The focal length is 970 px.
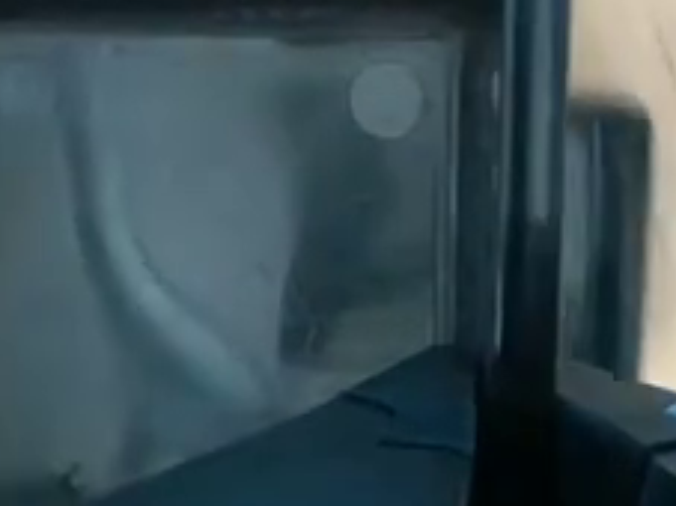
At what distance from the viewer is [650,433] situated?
0.066 m

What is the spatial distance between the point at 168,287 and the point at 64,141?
0.114 ft

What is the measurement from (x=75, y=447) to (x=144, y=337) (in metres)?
0.028

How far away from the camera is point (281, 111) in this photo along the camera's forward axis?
0.176 m

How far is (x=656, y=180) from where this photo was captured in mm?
248

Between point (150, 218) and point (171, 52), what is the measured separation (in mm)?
32

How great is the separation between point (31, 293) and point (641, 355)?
0.529 feet

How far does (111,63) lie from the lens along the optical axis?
181mm

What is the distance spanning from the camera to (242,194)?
0.181 m

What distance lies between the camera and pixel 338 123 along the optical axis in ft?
0.568

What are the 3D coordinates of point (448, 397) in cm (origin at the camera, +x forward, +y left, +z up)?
(8.8, -1.0, -1.3)

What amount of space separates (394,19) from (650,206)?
0.376 ft

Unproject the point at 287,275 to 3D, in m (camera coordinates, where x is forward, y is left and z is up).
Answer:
(0.180, 0.009, -0.004)

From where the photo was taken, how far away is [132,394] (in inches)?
7.45

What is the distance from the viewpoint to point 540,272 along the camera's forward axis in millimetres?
83

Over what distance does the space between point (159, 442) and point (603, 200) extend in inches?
5.13

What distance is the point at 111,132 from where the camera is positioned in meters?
0.185

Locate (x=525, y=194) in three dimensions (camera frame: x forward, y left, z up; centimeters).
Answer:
(8.1, -1.6, 0.5)
